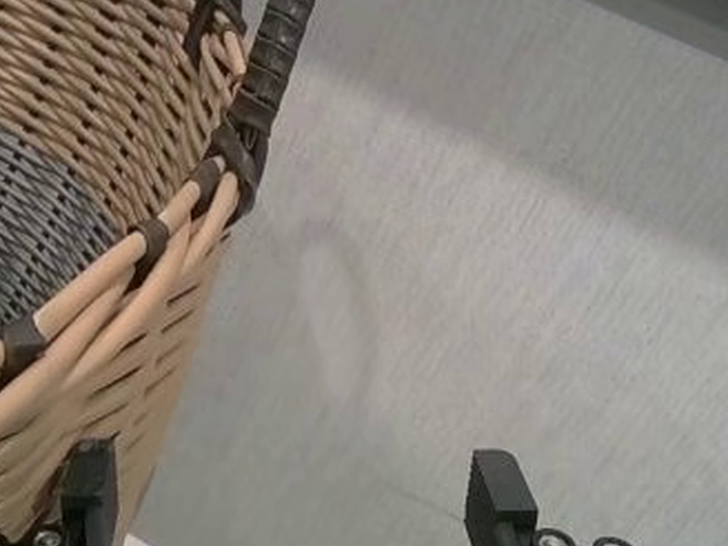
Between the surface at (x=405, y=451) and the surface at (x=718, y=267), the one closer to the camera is the surface at (x=718, y=267).
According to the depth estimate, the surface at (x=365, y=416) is 576 mm from the camera.
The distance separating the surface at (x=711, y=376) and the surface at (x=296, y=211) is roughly 250 mm.
